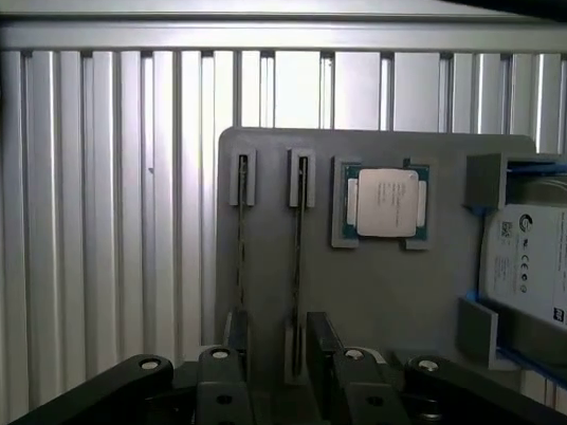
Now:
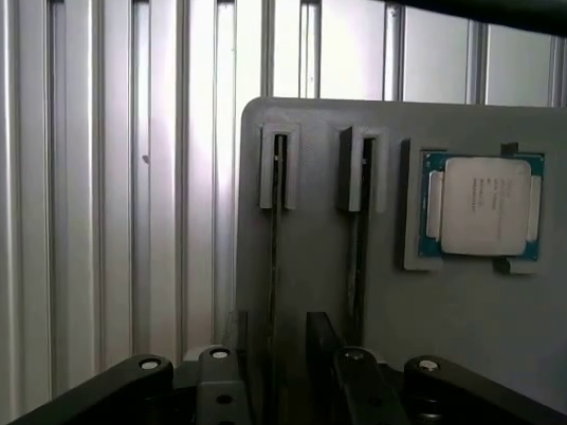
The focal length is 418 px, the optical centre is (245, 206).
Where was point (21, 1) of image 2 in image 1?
[62, 60]
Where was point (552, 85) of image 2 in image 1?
[441, 115]
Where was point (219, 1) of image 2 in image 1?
[203, 57]
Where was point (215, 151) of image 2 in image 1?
[200, 165]
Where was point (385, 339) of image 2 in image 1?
[322, 298]
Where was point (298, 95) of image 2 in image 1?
[259, 125]
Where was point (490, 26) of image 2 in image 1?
[396, 74]
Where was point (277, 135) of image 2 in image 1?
[240, 156]
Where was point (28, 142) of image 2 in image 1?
[67, 159]
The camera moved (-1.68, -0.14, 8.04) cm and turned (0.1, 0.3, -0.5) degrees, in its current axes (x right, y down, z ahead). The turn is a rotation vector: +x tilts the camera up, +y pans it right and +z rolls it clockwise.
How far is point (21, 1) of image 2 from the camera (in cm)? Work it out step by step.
In image 1: (62, 60)
Lens distortion: small
With the camera's turn undone = (62, 60) rotated by (-0.1, -0.3, 0.5) degrees = (61, 59)
Shift in y = 59 - 1 = 58 px
Pixels from centre = 59 - 206 = -147 px
Depth = (focal length · move down - pixels from centre · move ahead) / shift = (418 · (-0.14) - (-147) · 8.04) / 58 = (-58.52 - (-1181.88)) / 58 = 1123.36 / 58 = 19.4 cm
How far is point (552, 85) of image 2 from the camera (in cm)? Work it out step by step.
In image 1: (441, 115)
Lens distortion: small
With the camera's turn undone = (441, 115) rotated by (-0.1, -0.3, 0.5) degrees = (439, 118)
Shift in x = 439 - 552 = -113 px
Pixels from centre = 439 - 245 = 194 px
Depth = (focal length · move right - pixels from centre · move ahead) / shift = (418 · (-1.68) - 194 · 8.04) / (-113) = (-702.24 - 1559.76) / (-113) = -2262 / (-113) = 20.0 cm
